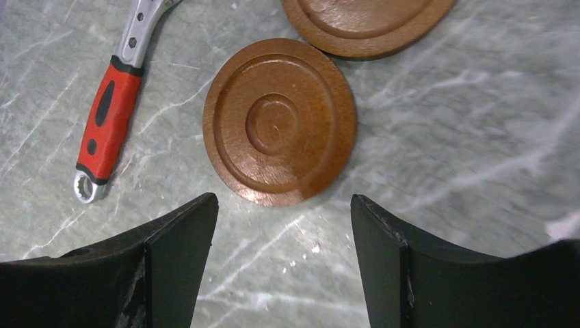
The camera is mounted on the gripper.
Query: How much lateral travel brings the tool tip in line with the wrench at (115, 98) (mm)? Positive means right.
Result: -141
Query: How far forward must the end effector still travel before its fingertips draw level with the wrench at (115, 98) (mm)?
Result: 112
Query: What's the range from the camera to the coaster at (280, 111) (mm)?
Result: 197
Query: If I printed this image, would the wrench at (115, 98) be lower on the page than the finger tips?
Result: no
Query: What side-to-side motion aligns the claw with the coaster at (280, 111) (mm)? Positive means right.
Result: -4
